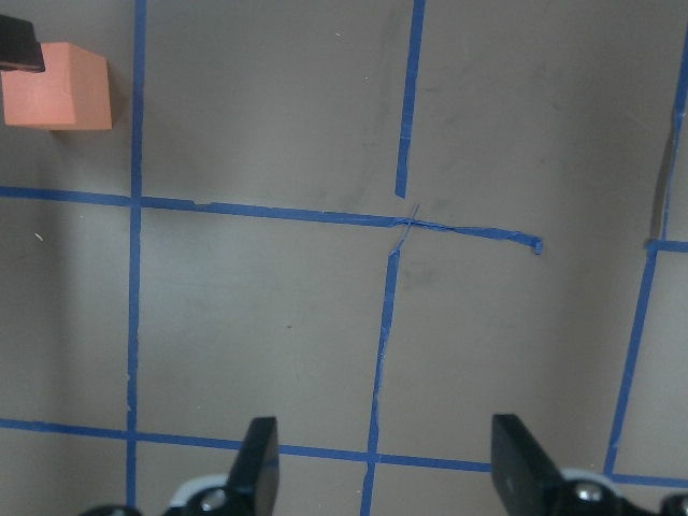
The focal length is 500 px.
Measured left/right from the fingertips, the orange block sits 23.7 cm left.
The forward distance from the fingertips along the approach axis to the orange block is 25.1 cm.
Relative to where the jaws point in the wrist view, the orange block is 16.2 cm up.
